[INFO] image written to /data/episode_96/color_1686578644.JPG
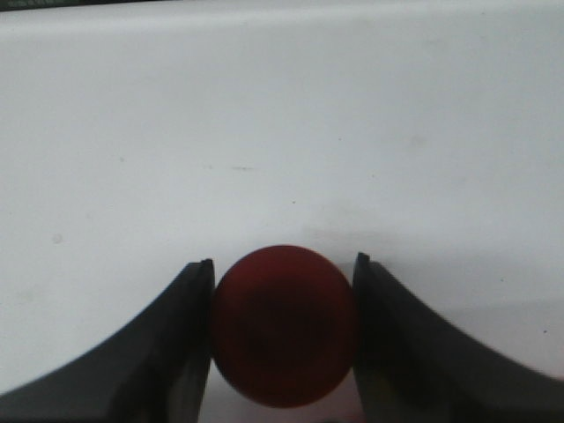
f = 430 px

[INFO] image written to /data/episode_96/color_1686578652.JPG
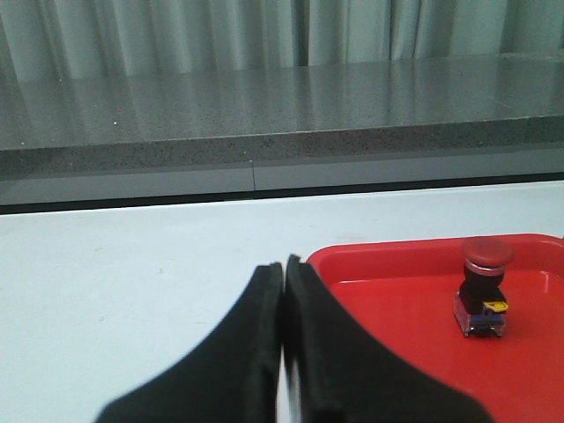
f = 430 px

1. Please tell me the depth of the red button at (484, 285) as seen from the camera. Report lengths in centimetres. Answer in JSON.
{"value_cm": 33.7}
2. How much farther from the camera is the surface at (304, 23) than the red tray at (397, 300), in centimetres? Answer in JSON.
{"value_cm": 62.9}
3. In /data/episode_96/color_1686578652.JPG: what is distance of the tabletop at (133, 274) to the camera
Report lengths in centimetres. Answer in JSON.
{"value_cm": 46.9}
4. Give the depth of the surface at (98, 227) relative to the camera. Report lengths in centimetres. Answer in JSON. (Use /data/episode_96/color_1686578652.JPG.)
{"value_cm": 56.9}
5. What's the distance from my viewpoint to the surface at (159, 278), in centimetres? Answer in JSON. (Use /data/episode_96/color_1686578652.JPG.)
{"value_cm": 46.0}
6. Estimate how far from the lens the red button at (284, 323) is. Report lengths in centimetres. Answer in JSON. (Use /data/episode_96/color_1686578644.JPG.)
{"value_cm": 9.8}
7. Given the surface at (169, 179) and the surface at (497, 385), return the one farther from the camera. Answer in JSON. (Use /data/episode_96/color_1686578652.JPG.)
{"value": "surface at (169, 179)"}
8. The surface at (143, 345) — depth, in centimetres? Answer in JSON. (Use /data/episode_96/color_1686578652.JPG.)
{"value_cm": 37.2}
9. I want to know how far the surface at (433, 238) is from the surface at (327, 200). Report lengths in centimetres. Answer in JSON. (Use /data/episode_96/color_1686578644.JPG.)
{"value_cm": 4.5}
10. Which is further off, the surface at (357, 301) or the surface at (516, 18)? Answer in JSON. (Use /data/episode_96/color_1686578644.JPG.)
{"value": "surface at (516, 18)"}
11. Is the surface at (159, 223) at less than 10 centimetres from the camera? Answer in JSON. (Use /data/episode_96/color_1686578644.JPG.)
{"value": false}
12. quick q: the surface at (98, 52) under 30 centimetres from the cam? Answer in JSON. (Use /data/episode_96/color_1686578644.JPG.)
{"value": true}
